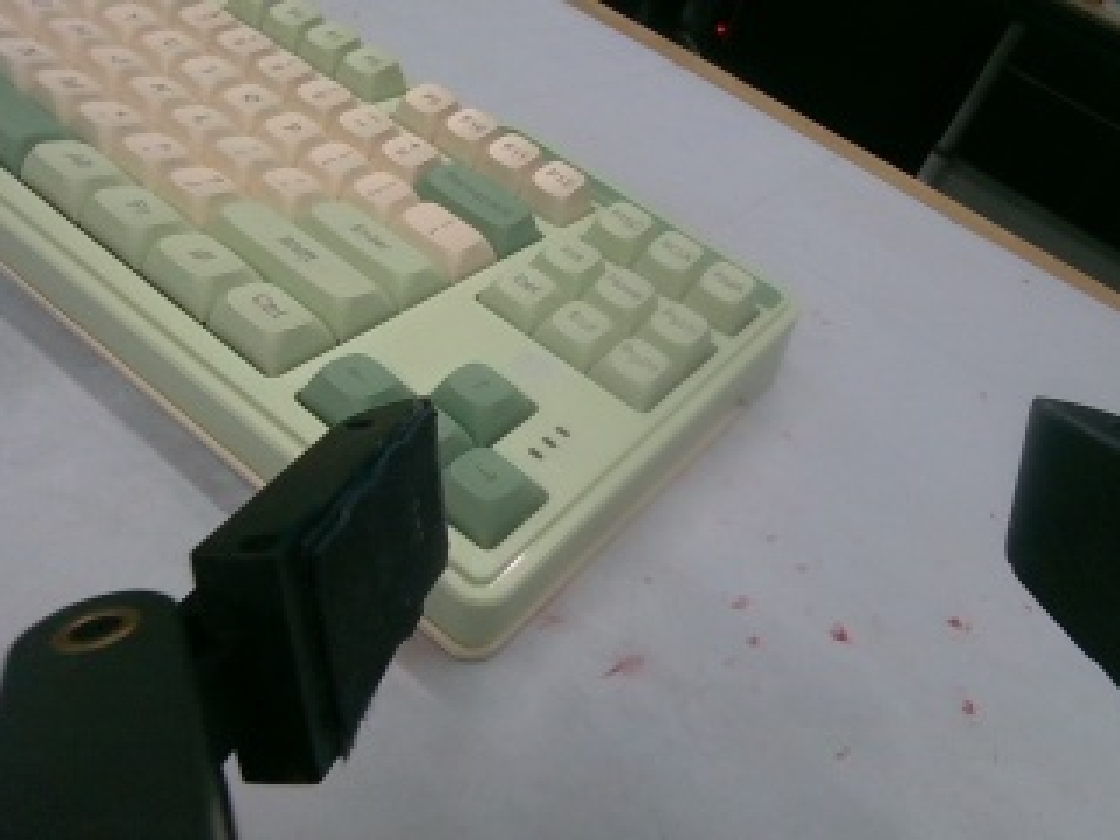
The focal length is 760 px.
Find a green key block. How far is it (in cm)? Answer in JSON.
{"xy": [491, 491], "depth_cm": 15.6}
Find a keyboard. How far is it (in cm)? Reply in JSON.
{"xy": [316, 243], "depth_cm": 19.4}
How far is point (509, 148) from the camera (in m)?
0.244
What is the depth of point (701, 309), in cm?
22.6
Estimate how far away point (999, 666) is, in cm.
20.7
